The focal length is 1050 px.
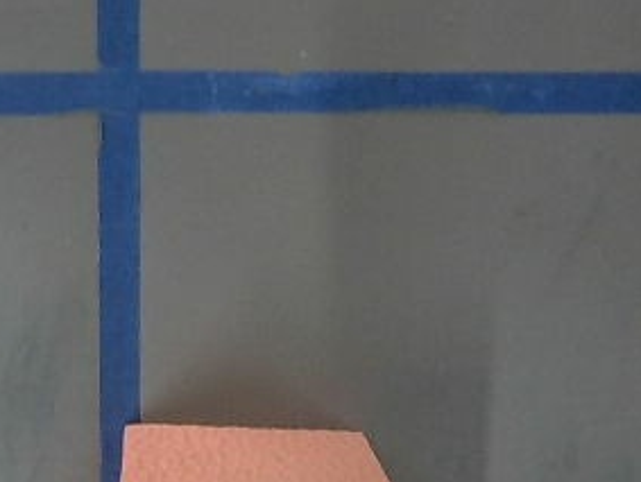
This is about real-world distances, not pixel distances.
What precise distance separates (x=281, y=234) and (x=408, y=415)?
0.056m

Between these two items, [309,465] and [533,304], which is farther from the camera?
[533,304]

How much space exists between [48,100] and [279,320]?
7.6cm

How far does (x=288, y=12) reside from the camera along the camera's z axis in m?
0.249

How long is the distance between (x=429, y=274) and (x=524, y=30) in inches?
2.44

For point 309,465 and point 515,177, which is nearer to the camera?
point 309,465

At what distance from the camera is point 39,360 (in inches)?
9.91

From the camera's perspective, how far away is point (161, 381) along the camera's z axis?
25.6cm

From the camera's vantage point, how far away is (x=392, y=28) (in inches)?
9.95

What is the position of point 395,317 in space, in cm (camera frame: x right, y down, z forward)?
(1.8, 1.9, 26.2)

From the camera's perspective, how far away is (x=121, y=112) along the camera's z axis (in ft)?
0.811

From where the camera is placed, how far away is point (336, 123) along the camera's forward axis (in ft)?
0.833

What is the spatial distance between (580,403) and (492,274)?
41mm

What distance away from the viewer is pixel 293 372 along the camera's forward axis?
26.0 centimetres

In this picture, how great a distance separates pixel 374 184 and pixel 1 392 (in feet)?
0.343

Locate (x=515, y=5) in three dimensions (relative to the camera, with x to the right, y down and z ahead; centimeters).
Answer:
(4.5, -5.5, 25.6)

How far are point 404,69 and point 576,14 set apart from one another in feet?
0.139

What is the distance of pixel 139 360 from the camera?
255mm

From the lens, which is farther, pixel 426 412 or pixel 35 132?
pixel 426 412

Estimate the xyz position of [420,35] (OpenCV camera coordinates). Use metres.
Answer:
(0.023, -0.048, 0.254)

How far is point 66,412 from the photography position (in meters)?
0.254
